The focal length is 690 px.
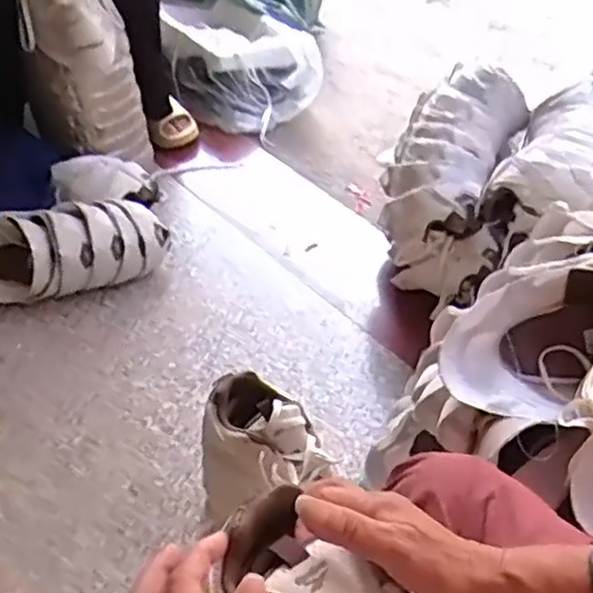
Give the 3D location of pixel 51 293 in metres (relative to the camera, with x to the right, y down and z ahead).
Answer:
(-0.422, -0.003, 1.242)

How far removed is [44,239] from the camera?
1210 mm

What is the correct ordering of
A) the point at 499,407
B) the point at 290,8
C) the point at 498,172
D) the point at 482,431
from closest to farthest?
1. the point at 499,407
2. the point at 482,431
3. the point at 498,172
4. the point at 290,8

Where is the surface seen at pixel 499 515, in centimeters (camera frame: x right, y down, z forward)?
(14.1, 15.2, 46.1)

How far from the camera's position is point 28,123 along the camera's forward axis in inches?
59.23

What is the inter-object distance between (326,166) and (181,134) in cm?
34.5

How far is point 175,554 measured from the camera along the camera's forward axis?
40.6 cm

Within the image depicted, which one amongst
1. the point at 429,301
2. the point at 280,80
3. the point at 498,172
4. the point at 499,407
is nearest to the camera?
the point at 499,407

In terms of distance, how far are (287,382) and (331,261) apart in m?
0.445

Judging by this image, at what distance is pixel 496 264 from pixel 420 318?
0.525 ft

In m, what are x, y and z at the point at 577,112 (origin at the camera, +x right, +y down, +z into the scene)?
(0.470, -0.306, 1.155)

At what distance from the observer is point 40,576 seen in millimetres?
881

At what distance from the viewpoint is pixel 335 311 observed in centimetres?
124.0

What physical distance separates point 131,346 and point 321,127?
37.09 inches

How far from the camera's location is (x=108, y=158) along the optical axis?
1.406m

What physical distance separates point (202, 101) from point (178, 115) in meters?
0.106

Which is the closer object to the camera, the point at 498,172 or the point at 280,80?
the point at 498,172

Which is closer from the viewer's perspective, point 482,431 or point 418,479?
point 418,479

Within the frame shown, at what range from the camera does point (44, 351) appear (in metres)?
1.161

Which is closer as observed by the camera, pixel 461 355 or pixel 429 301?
pixel 461 355

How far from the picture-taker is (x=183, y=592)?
1.172 ft

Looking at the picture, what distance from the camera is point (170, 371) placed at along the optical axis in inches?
44.99

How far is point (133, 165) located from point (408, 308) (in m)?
0.606
